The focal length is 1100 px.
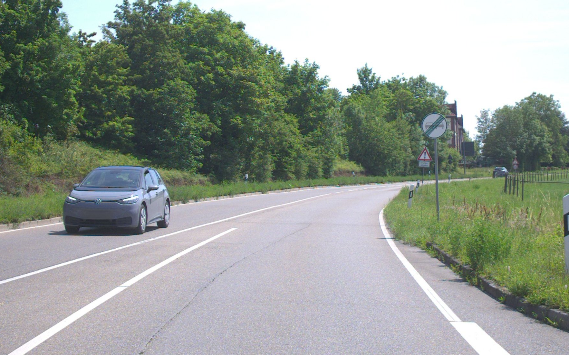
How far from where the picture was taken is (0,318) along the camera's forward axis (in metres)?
11.1

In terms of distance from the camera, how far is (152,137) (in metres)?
68.8

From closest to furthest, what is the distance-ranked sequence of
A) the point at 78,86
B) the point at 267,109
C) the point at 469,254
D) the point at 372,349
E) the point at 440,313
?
the point at 372,349 → the point at 440,313 → the point at 469,254 → the point at 78,86 → the point at 267,109

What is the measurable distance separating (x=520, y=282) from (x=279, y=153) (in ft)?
219

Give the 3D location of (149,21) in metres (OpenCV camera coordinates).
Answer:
(-8.48, -9.81, 69.57)

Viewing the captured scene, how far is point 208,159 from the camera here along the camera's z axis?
73705 mm

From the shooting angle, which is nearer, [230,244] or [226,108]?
[230,244]

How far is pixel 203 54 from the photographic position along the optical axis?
73.8 m

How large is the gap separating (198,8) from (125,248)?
56745 mm

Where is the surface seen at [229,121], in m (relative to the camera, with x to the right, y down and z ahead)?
(-3.58, -3.68, 72.43)

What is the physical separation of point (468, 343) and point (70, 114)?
47.2m

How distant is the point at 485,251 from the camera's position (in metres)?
15.1

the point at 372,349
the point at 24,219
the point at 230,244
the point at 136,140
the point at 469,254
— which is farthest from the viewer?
the point at 136,140

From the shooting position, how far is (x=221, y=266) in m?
17.3

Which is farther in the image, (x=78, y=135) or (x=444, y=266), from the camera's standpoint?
(x=78, y=135)

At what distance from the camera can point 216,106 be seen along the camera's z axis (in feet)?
240

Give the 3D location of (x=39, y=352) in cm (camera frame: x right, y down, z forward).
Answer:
(-201, 143, 907)

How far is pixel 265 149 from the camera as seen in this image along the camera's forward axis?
77.1m

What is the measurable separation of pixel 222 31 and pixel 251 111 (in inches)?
226

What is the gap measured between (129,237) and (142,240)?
1.27 metres

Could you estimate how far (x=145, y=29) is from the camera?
232 feet

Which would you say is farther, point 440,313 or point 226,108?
point 226,108

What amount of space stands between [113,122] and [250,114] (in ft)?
36.4
